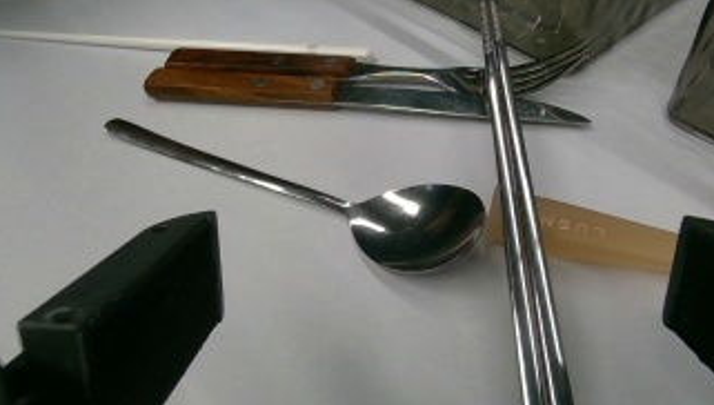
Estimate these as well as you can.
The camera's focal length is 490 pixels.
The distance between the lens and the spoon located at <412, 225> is 151mm.
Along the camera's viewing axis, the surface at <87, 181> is 216mm out.
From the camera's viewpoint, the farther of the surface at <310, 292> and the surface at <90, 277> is the surface at <310, 292>.
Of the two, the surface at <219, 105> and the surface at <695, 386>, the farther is the surface at <219, 105>.
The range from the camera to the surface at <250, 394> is 143mm.
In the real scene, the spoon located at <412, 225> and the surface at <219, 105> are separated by 131mm, point to point.
